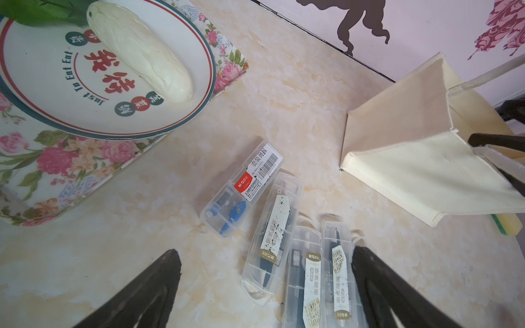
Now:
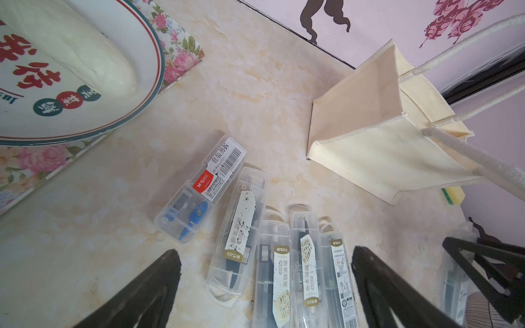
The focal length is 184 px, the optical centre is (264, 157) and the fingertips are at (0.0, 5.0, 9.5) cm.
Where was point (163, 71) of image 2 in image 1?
[214, 81]
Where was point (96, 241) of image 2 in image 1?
[153, 226]
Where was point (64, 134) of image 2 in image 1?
[135, 132]
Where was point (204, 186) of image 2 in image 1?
[244, 186]
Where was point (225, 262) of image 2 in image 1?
[260, 261]
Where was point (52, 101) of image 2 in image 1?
[128, 104]
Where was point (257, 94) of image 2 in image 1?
[293, 103]
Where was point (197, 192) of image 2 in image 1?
[237, 191]
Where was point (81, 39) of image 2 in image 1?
[156, 54]
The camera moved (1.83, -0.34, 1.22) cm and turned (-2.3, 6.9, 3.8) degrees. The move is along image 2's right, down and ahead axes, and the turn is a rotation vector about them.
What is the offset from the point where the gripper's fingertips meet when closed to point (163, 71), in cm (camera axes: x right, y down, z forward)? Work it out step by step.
Match in image 1: (214, 81)
Lens distortion: small
With the camera's turn undone = (214, 81) rotated by (2.3, -6.9, -3.8) degrees = (183, 73)
Disparity in x = 183 − 163 = 20 px
Pixels from centre = 183 − 264 = -81 px
Depth = (focal length × move right − pixels from centre × move ahead) ÷ disparity = (184 × 1.83 − (-81) × 1.22) ÷ 20 = (336.72 − (-98.82)) ÷ 20 = 435.54 ÷ 20 = 21.8 cm
Right of the camera ≈ -12.0 cm
Down from the camera ≈ -9.5 cm
Offset = (right, down, depth) − fingertips = (-12.0, -9.5, 21.8) − (0.0, 5.0, 9.5) = (-12.0, -14.5, 12.3) cm
Would the fingertips close on that exact spot? no
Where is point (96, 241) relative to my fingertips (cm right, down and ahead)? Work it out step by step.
Match in image 1: (153, 226)
Lens distortion: small
With the camera's turn undone = (153, 226) rotated by (2.3, -6.9, -3.8) degrees = (127, 231)
Disparity in x = 127 − 96 = 31 px
Pixels from centre = 127 − 264 = -137 px
Depth = (focal length × move right − pixels from centre × move ahead) ÷ disparity = (184 × 1.83 − (-137) × 1.22) ÷ 31 = (336.72 − (-167.14)) ÷ 31 = 503.86 ÷ 31 = 16.3 cm
Right of the camera ≈ -15.0 cm
Down from the camera ≈ 7.0 cm
Offset = (right, down, depth) − fingertips = (-15.0, 7.0, 16.3) − (0.0, 5.0, 9.5) = (-15.0, 2.0, 6.8) cm
Would the fingertips close on that exact spot? no
